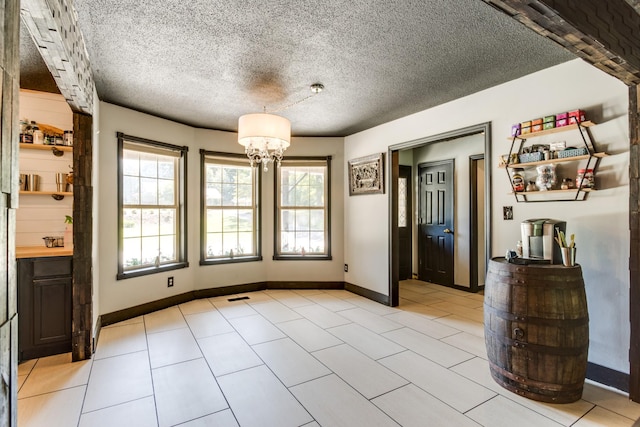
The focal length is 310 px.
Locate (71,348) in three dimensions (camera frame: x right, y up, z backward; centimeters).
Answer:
(-223, -121, -283)

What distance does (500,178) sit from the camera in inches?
117

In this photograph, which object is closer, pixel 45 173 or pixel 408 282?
pixel 45 173

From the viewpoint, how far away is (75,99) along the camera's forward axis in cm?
245

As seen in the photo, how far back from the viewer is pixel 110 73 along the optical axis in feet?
9.11

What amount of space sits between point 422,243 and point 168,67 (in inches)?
192

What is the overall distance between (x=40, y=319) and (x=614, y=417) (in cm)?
429

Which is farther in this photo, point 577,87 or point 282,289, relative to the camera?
point 282,289

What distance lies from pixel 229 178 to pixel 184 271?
4.98 feet

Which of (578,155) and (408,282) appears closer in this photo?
(578,155)

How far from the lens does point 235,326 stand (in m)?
3.45

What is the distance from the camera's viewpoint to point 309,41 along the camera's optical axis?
225 cm

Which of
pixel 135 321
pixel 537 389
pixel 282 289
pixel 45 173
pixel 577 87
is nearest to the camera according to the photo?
pixel 537 389

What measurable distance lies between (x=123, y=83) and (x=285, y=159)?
2480 mm

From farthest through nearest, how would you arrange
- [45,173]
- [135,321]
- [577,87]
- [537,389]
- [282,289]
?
[282,289] > [135,321] > [45,173] > [577,87] > [537,389]

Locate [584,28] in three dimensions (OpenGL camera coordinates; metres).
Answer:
(1.25, 0.88, -1.49)

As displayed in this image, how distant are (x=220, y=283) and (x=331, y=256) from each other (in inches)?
69.0

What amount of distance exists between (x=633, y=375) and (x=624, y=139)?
162 centimetres

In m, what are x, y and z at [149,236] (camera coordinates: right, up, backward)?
(-2.18, -0.29, -4.03)

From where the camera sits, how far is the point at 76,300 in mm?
2684

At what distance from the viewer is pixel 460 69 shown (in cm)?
268

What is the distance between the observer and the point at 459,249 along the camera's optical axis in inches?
205

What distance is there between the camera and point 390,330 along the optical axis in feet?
11.0
